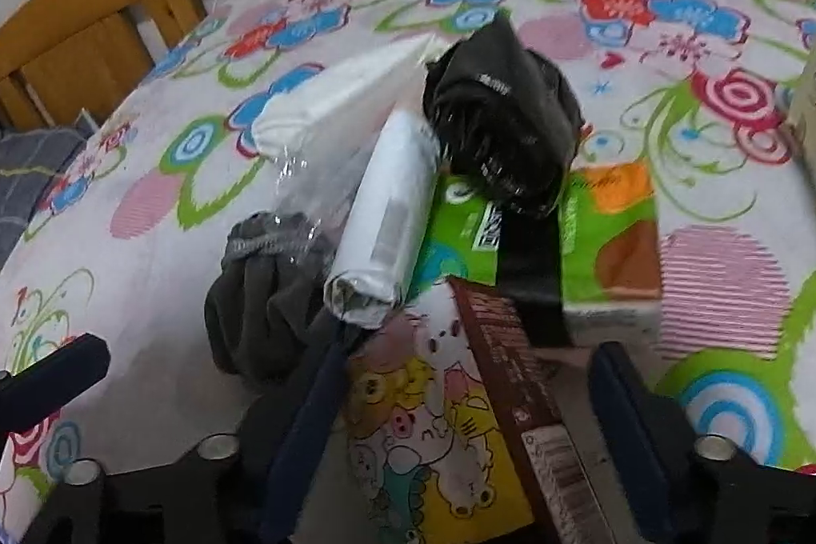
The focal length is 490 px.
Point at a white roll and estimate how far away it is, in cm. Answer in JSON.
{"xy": [374, 263], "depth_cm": 11.6}
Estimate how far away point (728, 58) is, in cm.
24.2
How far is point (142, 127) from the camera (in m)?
0.31
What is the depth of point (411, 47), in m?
0.22
